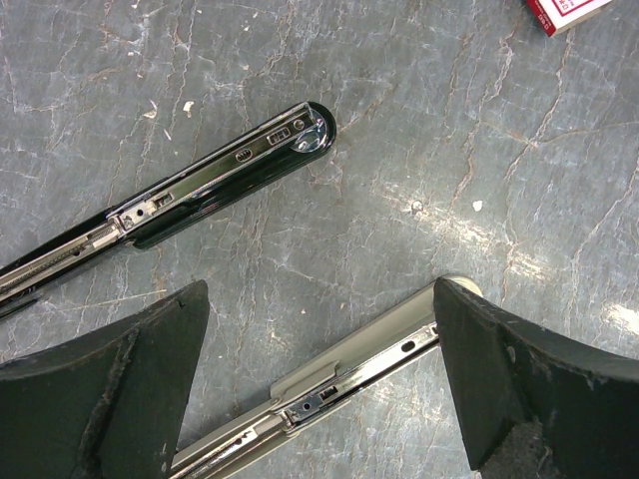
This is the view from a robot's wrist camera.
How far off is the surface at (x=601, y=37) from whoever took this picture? Around 10.3 inches
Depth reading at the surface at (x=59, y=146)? Around 10.1 inches
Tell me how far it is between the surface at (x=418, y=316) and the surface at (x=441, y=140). Around 4.6 inches
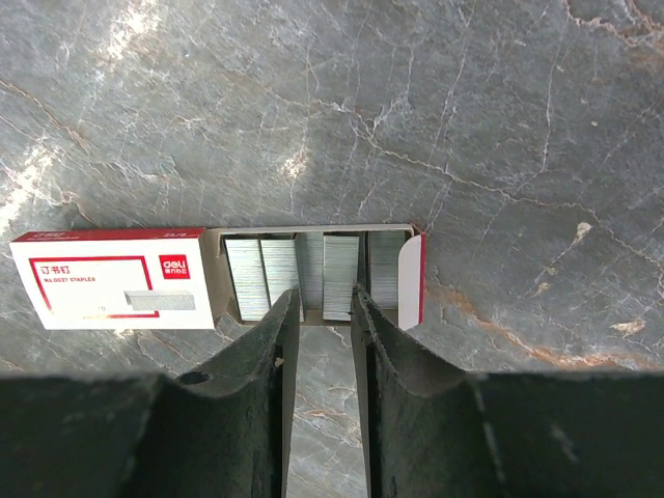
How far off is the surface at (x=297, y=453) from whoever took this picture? Around 8.3 inches
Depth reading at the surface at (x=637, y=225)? Around 5.2 inches
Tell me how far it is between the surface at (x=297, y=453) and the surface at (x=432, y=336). Around 4.1 inches
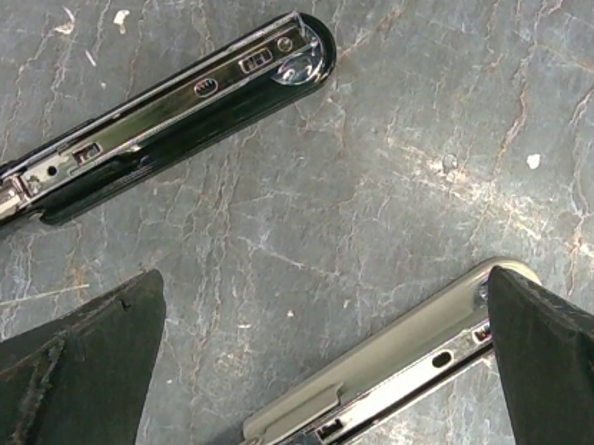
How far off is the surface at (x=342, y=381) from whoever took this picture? Around 10.0 inches
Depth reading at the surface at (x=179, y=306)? Around 10.3 inches
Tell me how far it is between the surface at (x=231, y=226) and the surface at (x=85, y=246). Around 2.6 inches
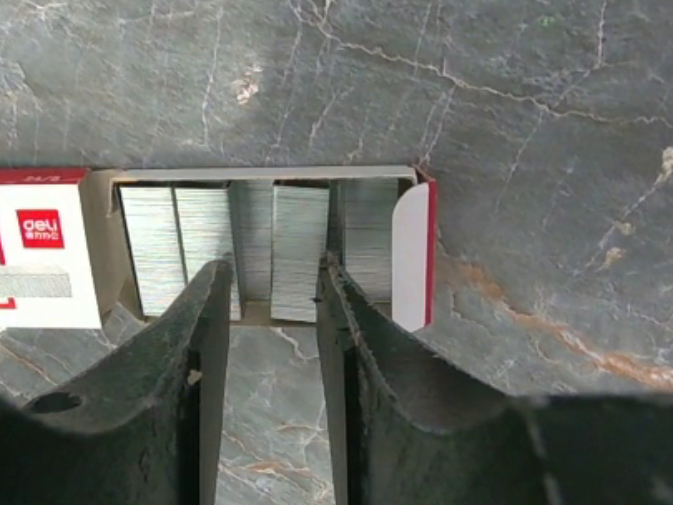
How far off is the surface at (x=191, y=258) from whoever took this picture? Around 6.1 inches
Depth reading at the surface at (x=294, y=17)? Around 5.1 inches
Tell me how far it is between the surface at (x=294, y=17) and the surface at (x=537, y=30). Around 1.9 inches
